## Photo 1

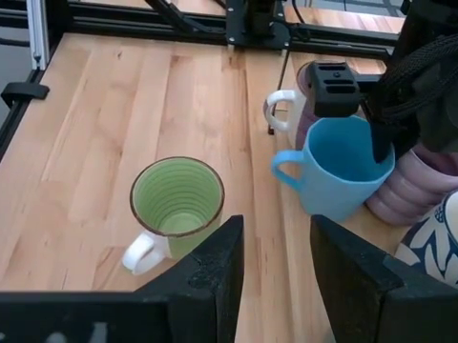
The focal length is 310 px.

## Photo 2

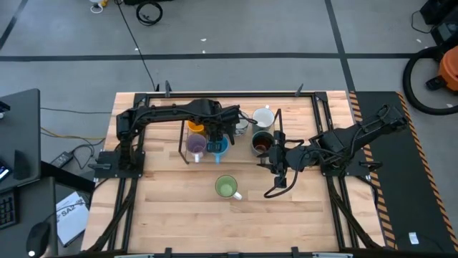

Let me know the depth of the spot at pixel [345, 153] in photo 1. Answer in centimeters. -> About 33.8 centimeters.
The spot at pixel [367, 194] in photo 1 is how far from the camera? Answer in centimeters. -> About 30.4 centimeters.
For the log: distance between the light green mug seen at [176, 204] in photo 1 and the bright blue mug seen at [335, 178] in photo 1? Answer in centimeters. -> About 18.5 centimeters.
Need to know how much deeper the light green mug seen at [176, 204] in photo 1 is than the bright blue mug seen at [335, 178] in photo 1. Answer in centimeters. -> About 8.3 centimeters.
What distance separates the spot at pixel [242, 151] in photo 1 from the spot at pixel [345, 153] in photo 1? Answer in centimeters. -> About 16.9 centimeters.
